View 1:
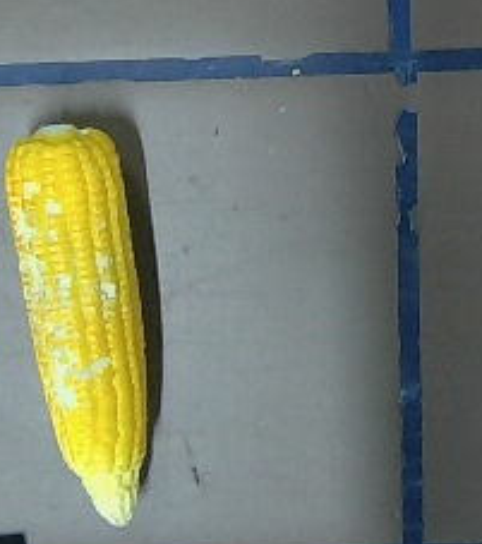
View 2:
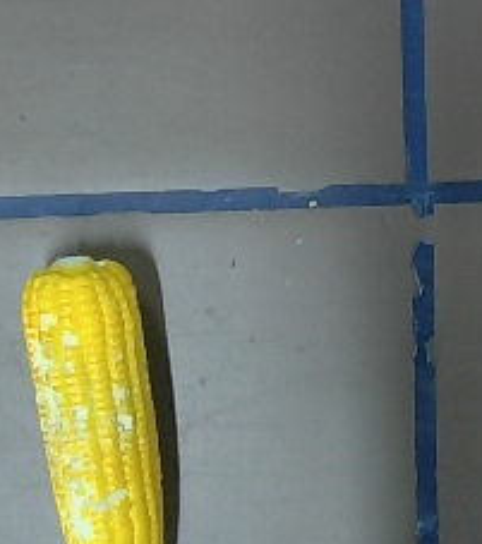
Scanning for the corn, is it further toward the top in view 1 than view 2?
Yes
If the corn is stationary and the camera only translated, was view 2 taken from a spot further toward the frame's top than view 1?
Yes
